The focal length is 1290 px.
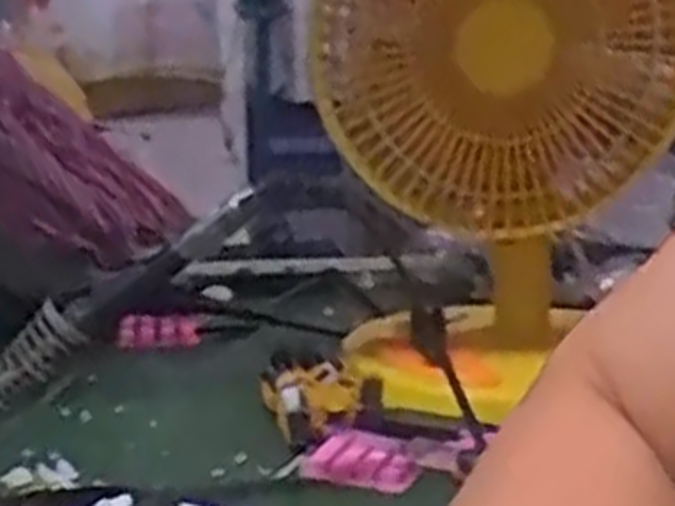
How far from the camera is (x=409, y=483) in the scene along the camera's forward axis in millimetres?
675

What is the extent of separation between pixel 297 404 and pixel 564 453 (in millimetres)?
380

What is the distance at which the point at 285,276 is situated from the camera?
1051 mm

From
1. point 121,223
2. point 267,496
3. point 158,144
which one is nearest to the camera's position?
point 267,496

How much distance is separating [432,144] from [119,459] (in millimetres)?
250

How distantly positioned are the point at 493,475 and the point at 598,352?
48 millimetres

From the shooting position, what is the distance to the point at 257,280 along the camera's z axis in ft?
3.400

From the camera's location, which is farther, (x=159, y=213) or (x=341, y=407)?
(x=159, y=213)

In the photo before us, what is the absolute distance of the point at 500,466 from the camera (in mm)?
353

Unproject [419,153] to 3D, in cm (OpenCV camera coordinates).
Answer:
(4.6, -5.6, 72.8)

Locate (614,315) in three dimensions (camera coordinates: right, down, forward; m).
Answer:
(0.081, 0.018, 0.374)

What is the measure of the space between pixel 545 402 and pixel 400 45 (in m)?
0.401

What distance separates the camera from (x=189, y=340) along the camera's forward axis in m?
0.931

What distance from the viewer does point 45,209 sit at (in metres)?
1.031

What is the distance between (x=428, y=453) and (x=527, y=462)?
1.109ft

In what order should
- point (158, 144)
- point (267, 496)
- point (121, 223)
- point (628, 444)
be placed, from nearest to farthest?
point (628, 444) → point (267, 496) → point (121, 223) → point (158, 144)

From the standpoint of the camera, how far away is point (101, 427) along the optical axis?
2.511ft

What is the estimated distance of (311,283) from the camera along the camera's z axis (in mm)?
1037

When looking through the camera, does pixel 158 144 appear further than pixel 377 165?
Yes

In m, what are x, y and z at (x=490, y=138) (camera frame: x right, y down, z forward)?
(0.086, -0.064, 0.728)

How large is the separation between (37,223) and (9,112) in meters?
0.165

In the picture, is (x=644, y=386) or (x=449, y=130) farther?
(x=449, y=130)

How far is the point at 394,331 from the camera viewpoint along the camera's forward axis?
85.0cm
